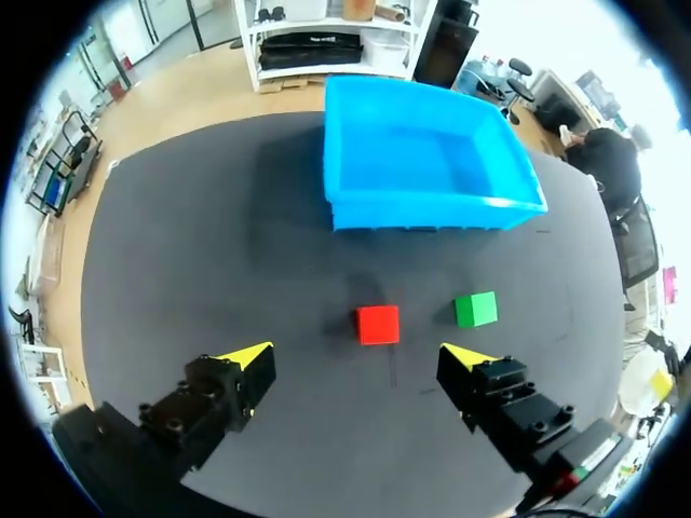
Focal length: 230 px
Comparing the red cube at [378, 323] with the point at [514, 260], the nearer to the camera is the red cube at [378, 323].
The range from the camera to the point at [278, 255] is 20.6 cm.
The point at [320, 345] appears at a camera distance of 18.9 cm.
